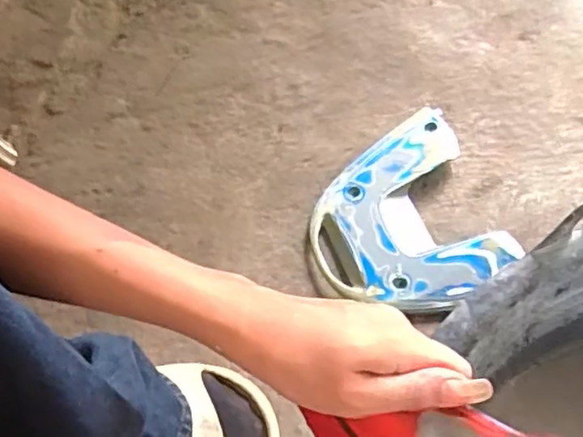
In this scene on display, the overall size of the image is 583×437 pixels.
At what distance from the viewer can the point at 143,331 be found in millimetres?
584

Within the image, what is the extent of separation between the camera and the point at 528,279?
0.389m

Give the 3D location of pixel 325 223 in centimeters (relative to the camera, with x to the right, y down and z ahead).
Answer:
(3.3, 0.5, 60.3)

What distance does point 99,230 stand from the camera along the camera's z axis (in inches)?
13.53

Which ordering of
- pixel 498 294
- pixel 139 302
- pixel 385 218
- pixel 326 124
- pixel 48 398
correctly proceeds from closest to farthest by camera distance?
pixel 48 398, pixel 139 302, pixel 498 294, pixel 385 218, pixel 326 124

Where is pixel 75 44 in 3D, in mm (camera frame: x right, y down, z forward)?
(-247, -199, 715)

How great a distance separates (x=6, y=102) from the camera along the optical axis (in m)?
0.701

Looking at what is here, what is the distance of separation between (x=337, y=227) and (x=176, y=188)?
17.2 centimetres

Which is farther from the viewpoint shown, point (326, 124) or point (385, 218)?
point (326, 124)

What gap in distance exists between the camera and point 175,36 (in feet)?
2.300

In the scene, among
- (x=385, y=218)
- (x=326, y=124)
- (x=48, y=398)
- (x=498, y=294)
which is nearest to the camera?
(x=48, y=398)

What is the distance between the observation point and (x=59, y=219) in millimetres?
337

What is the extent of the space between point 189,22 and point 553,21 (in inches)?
16.10

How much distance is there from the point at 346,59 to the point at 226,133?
158 millimetres

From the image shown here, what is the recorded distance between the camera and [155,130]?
66.3 centimetres

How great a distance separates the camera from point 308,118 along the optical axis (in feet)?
2.159

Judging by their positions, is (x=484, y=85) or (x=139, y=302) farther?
(x=484, y=85)

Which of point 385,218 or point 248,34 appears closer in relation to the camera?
point 385,218

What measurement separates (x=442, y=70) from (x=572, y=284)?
33.9 cm

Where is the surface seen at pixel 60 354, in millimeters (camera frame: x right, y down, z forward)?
(-108, 63, 290)

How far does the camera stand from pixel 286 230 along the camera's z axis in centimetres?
61.9

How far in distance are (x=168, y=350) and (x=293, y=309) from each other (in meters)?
0.273

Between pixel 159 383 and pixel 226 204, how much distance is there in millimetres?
206
